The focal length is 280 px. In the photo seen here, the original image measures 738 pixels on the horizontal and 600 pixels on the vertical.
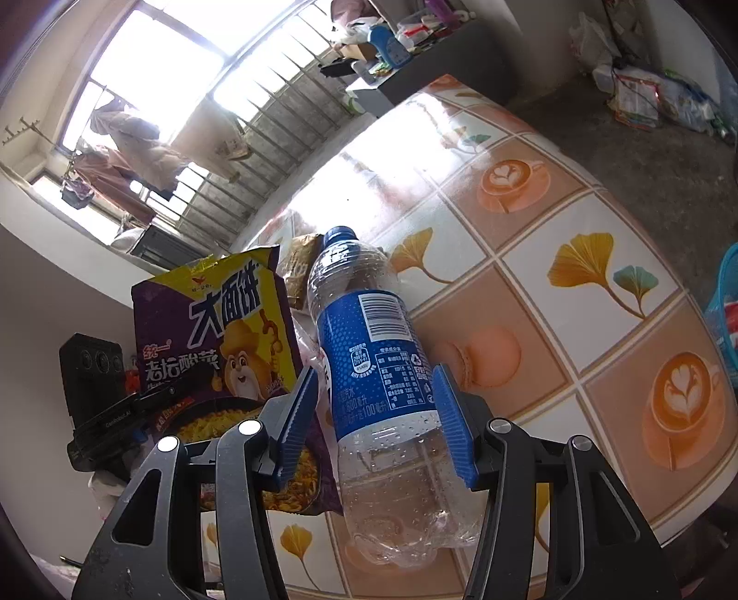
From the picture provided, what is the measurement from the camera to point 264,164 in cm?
204.4

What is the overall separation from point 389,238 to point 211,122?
223.3 centimetres

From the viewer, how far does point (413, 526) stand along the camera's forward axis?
0.138 m

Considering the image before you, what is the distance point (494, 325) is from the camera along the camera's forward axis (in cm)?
16.8

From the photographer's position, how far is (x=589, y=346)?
4.86 inches

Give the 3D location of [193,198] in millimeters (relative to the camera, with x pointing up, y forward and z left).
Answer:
(944, 2031, 1661)

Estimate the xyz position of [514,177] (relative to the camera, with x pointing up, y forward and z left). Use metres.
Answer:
(0.103, 0.197, -0.111)

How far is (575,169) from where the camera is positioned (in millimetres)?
168

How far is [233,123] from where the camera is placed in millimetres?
1666

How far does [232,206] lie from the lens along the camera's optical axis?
223.1 centimetres

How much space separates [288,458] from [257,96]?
2414mm

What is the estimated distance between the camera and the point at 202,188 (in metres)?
2.004

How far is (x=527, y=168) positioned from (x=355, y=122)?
2.031 metres

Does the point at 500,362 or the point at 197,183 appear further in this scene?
the point at 197,183

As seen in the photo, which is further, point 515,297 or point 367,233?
point 367,233

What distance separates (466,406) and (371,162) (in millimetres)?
348

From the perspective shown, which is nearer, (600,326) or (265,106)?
(600,326)
